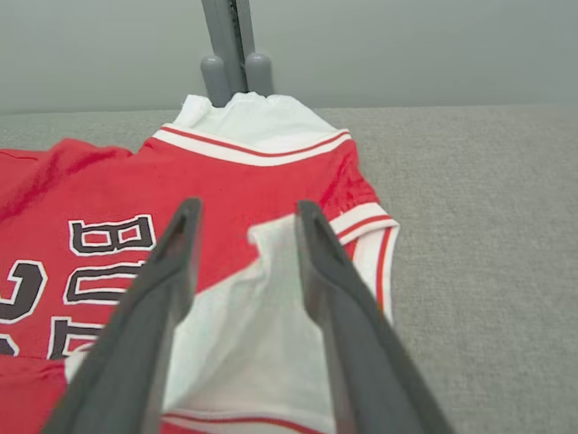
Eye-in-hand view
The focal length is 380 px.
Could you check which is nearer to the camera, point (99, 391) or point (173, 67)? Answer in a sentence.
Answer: It's point (99, 391).
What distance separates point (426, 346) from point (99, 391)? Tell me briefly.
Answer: approx 177 millimeters
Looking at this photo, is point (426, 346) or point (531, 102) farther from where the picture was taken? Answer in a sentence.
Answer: That's point (531, 102).
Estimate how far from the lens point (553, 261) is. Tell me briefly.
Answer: About 228 millimeters from the camera.
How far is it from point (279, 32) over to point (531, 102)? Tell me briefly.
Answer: Just about 401 millimeters.
